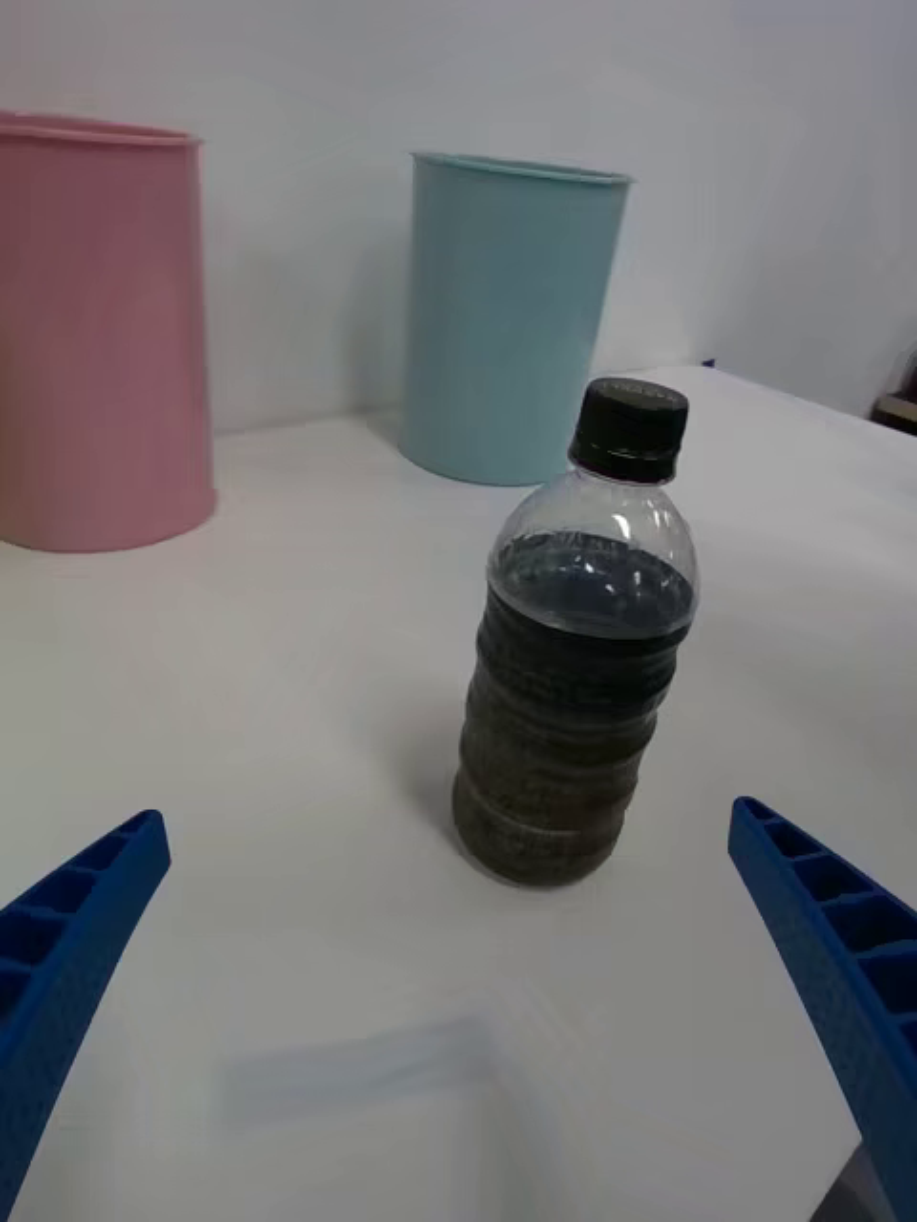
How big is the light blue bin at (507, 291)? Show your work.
Real span ~ 22.0 cm
Edge pixels: (488, 481), (524, 162)
Span in pixels = sqrt((524 - 488)**2 + (481 - 162)**2) = 321 px
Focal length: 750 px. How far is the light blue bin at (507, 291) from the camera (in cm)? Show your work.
Distance = focal length * real span / span in pixels = 750 * 22.0 / 321 = 51.4 cm
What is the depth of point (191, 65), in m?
0.494
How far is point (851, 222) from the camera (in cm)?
105.2
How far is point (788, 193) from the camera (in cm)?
93.8
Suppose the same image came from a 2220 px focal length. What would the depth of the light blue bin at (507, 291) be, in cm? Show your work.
Distance = focal length * real span / span in pixels = 2220 * 22.0 / 321 = 152.1 cm
